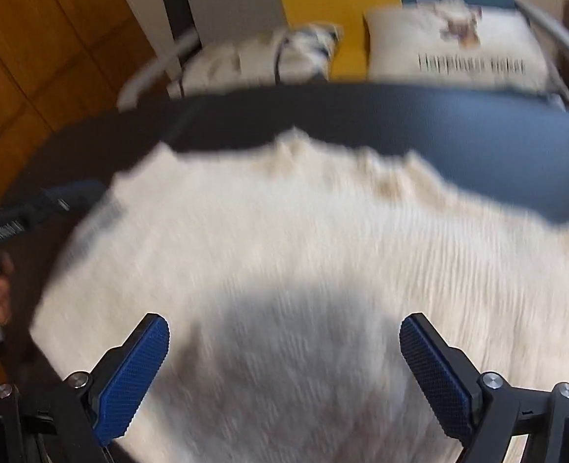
The scene depth at the point at [337, 71] is 77.7 centimetres.
Looking through the camera, the point at [128, 161] is about 41.8 centimetres away.
The distance from the camera to the point at [406, 138] is 27.2 centimetres.
